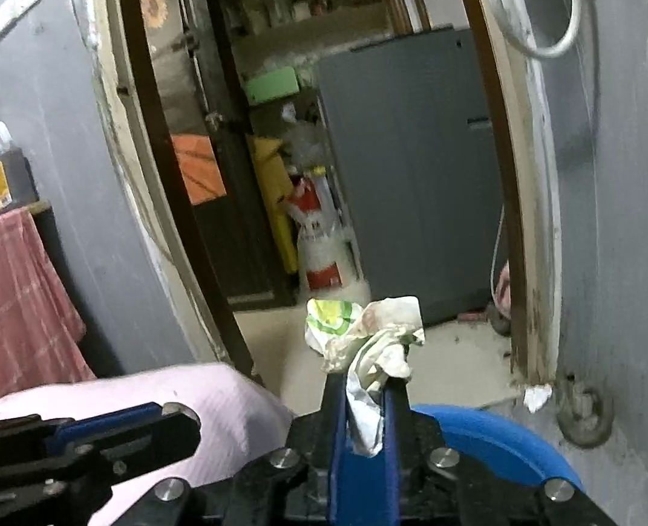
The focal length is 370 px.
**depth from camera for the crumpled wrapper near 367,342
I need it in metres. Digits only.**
0.113

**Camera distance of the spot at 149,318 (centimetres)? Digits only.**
70.9

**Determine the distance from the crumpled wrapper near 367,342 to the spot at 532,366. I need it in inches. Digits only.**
31.6

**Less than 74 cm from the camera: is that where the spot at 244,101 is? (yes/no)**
no

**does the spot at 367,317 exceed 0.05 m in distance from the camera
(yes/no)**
yes

